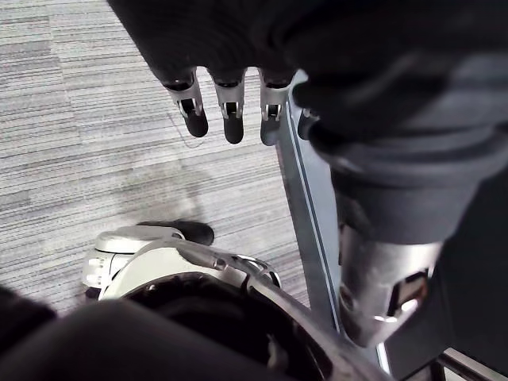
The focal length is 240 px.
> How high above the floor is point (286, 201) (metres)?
0.000 m
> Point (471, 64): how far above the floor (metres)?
0.592 m
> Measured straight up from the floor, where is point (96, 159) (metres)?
0.000 m
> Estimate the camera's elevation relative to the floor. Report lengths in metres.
0.624 m
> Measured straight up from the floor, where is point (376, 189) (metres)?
0.569 m
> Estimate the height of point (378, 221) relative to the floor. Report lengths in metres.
0.565 m
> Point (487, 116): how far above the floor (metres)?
0.588 m
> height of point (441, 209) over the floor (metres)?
0.575 m
